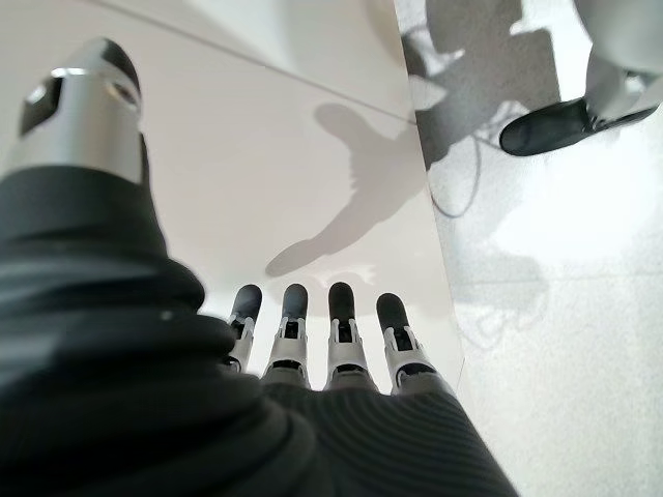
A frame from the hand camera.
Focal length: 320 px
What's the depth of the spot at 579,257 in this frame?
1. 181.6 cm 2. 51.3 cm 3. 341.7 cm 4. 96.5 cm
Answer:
2. 51.3 cm
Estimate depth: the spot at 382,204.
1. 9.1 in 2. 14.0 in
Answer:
2. 14.0 in
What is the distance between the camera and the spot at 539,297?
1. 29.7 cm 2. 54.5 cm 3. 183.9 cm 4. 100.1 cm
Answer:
2. 54.5 cm
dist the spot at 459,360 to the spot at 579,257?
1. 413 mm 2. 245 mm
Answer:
2. 245 mm
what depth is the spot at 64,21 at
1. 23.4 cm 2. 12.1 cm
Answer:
2. 12.1 cm
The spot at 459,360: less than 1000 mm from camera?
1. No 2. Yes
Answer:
2. Yes
